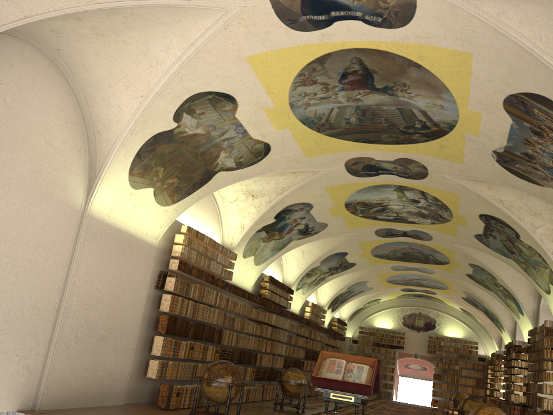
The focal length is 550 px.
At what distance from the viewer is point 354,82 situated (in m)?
11.7

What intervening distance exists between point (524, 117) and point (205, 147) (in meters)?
7.17

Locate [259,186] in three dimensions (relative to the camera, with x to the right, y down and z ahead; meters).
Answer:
(-0.56, -0.67, 17.68)

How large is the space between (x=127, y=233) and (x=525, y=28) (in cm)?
958

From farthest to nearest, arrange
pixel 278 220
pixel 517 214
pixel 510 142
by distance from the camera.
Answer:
pixel 278 220 > pixel 517 214 > pixel 510 142

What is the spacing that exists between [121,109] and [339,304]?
2680cm

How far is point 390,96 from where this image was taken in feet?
39.6

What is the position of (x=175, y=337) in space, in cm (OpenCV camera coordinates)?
(-298, 382, 1638)

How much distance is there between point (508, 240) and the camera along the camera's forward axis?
59.0ft

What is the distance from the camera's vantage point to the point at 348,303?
4025cm

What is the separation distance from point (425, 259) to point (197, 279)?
14772mm

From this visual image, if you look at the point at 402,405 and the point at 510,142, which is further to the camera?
the point at 402,405

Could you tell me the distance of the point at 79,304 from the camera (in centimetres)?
1191

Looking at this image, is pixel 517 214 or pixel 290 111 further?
pixel 517 214

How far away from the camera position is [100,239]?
490 inches

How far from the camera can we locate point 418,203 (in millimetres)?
18972

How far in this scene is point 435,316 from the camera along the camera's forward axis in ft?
134

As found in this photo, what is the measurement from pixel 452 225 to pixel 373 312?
75.9 ft

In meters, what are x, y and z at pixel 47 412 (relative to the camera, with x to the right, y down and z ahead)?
(-4.44, 3.98, 10.81)

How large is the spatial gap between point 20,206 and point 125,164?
2.63m

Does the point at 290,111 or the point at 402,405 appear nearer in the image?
the point at 290,111

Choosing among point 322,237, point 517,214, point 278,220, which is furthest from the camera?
point 322,237

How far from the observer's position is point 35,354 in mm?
10862
